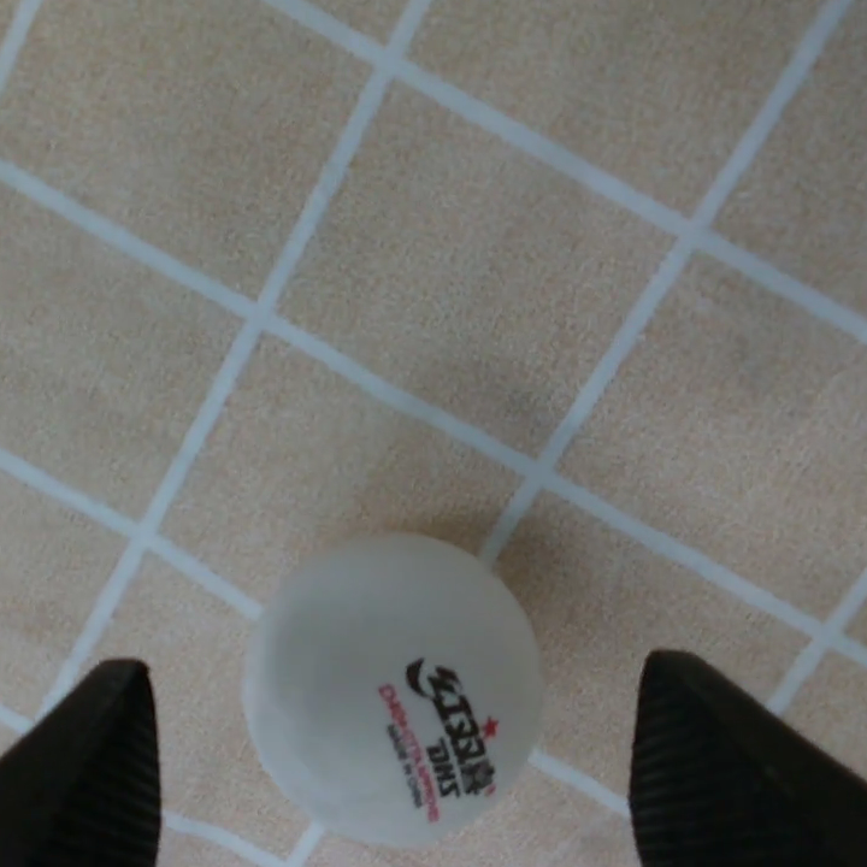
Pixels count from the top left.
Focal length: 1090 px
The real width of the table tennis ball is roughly 3.8 centimeters.
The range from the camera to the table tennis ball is 13.0 centimeters.
